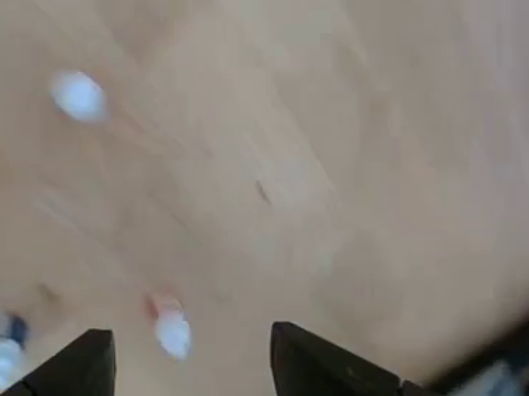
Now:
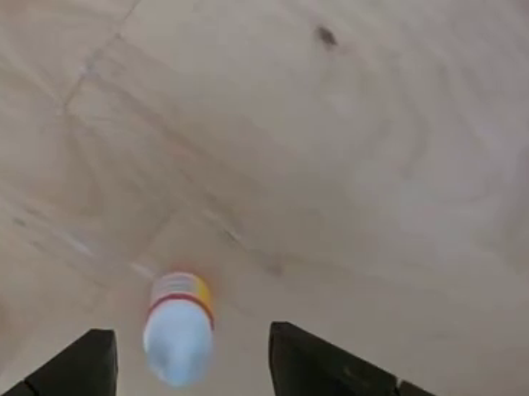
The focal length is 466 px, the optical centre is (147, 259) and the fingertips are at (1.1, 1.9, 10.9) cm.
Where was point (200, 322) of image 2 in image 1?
[185, 326]
